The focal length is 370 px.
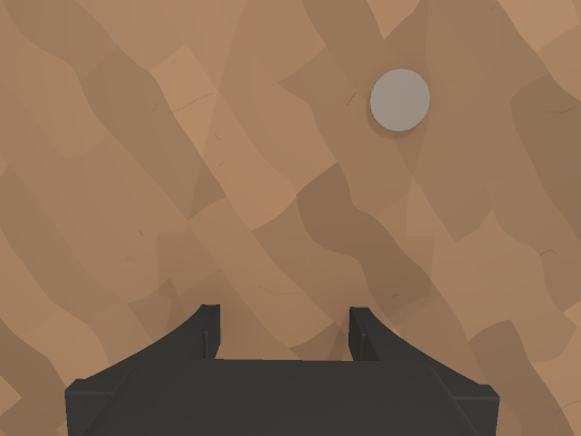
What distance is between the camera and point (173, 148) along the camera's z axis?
0.14m

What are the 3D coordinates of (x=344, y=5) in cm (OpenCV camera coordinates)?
(1.9, -7.5, 13.2)

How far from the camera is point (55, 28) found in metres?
0.13

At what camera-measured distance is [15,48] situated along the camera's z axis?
0.434ft

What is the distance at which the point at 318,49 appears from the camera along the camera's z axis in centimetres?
13.4

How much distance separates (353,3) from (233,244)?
98mm

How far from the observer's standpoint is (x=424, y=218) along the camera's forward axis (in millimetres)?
147

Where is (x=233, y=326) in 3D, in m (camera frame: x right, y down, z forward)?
(-0.024, 0.045, 0.154)

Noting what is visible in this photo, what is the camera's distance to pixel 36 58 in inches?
5.24

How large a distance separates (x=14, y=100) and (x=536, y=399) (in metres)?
0.24

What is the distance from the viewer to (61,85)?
13.5 cm

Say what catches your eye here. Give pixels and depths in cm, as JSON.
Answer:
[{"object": "coin", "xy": [400, 100], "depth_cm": 13.6}]

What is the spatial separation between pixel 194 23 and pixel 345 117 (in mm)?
63

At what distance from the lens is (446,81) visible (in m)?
0.14

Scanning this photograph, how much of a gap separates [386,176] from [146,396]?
10.8 centimetres
